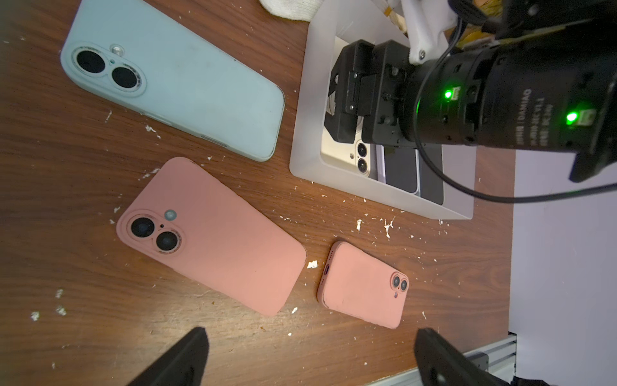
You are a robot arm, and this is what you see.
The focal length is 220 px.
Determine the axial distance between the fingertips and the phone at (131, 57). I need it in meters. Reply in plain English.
In the pointing direction, the distance still to close between the jaws and the phone at (131, 57) is 0.126 meters.
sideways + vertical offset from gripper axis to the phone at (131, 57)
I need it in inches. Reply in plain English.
Aligning the claw with the phone at (131, 57) in the tool frame takes 5.1 inches left and 4.2 inches up.
